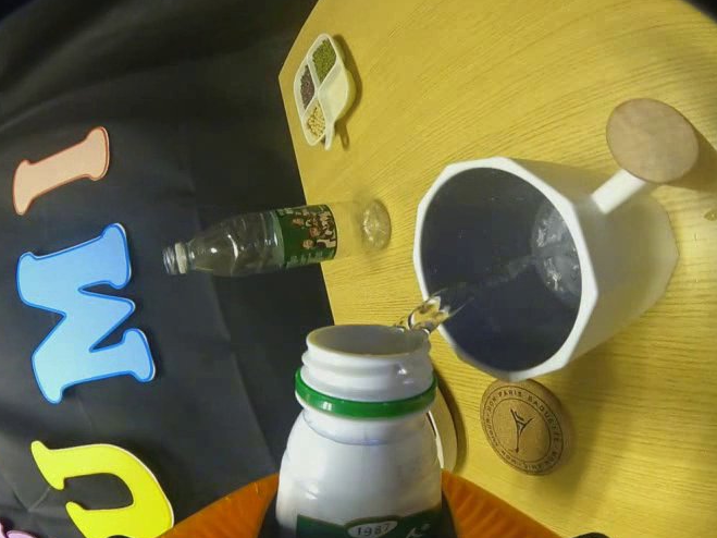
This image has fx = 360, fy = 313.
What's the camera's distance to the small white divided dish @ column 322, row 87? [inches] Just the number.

16.2

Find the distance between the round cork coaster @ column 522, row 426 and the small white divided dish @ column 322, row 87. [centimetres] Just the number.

48.3

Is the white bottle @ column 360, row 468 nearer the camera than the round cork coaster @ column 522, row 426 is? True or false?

true

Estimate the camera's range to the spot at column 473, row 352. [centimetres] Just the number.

11.3

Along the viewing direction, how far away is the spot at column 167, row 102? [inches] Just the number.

28.1

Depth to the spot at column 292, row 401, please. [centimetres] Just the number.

61.6

